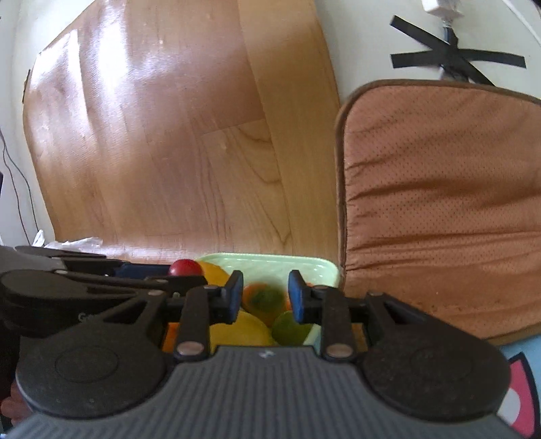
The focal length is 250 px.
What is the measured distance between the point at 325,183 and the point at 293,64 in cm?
14.8

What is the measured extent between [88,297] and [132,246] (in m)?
0.40

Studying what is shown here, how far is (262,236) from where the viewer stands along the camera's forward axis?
1.167 ft

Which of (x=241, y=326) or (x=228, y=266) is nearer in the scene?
(x=241, y=326)

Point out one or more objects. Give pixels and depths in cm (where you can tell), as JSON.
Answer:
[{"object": "plastic bag", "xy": [68, 242], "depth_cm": 39.9}, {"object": "lighter green fruit", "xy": [289, 326]}, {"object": "red tomato", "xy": [185, 267]}, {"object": "dark green tomato", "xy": [265, 298], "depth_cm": 23.6}, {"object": "brown cushion", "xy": [439, 202], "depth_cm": 24.9}]

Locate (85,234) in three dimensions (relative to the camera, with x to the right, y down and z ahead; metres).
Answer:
(-0.427, 0.038, 0.488)

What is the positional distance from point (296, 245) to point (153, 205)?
0.24m

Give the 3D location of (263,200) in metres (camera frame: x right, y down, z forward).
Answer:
(-0.003, -0.025, 0.333)

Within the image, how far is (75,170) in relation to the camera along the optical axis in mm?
417

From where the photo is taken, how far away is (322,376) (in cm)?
4.5

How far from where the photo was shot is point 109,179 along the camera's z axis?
391 millimetres

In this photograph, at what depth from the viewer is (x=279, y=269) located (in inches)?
9.99

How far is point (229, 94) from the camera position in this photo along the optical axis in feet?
0.89

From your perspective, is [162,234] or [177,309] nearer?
[177,309]

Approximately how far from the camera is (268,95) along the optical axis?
264 millimetres

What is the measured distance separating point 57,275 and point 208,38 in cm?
29.3

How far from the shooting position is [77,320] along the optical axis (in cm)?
7.7

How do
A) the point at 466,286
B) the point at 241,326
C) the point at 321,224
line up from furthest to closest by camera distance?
the point at 321,224
the point at 466,286
the point at 241,326
